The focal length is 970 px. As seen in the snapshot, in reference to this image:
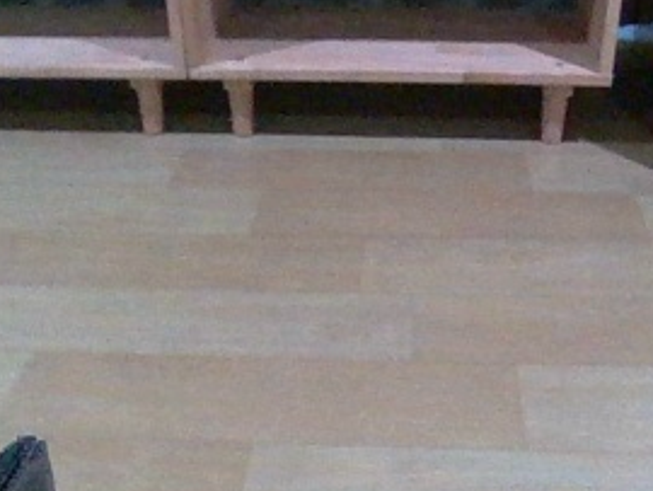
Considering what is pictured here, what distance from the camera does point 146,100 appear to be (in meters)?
1.418

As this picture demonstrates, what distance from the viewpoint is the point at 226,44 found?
1.496m

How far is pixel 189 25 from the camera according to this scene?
4.511ft

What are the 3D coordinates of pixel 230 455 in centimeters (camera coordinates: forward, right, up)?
(84.8, -8.4, -18.5)

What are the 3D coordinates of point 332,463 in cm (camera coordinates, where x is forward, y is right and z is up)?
(83.7, 0.5, -19.0)

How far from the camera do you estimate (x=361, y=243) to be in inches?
44.85

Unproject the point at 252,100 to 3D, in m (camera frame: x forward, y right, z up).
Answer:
(1.509, -0.114, 0.225)

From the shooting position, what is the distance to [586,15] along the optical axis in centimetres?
146.2

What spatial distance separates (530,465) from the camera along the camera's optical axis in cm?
82.9

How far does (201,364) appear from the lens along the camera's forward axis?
37.61 inches

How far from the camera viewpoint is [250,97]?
1.422 meters

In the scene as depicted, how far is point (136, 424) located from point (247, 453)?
11.1 centimetres

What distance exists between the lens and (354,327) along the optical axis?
1.000m
